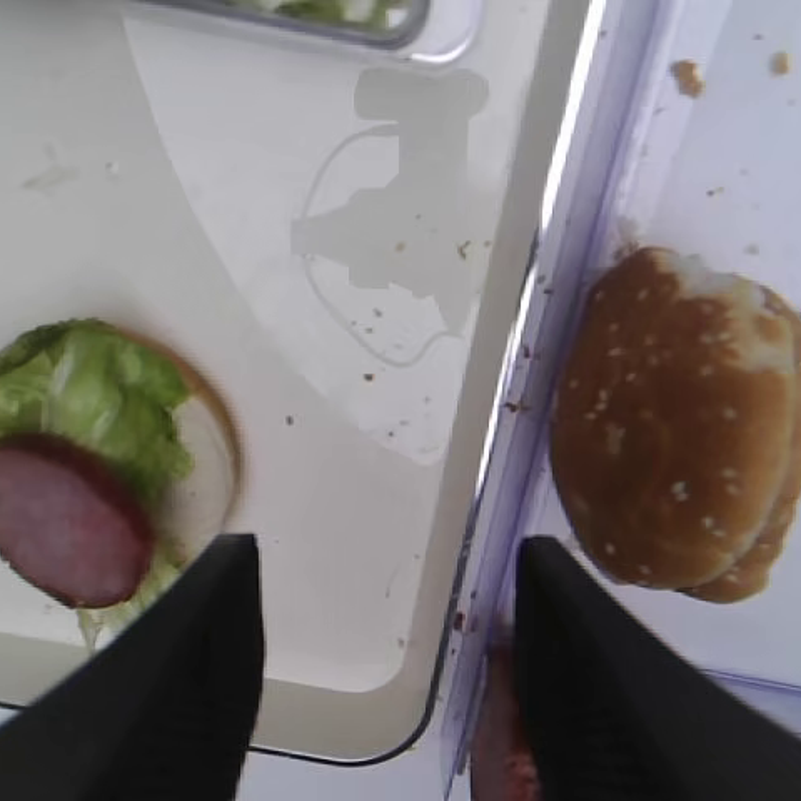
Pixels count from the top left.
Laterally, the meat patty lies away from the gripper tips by 95 mm left.
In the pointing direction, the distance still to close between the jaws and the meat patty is 107 mm.
